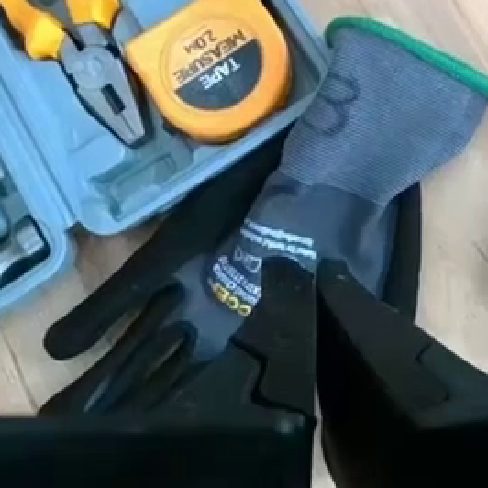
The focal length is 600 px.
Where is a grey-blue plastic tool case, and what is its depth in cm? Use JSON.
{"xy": [68, 180], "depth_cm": 24.7}
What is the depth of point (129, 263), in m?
0.246
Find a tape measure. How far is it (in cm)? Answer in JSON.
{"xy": [211, 59], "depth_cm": 24.0}
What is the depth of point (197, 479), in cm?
3.4
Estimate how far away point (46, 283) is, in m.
0.245
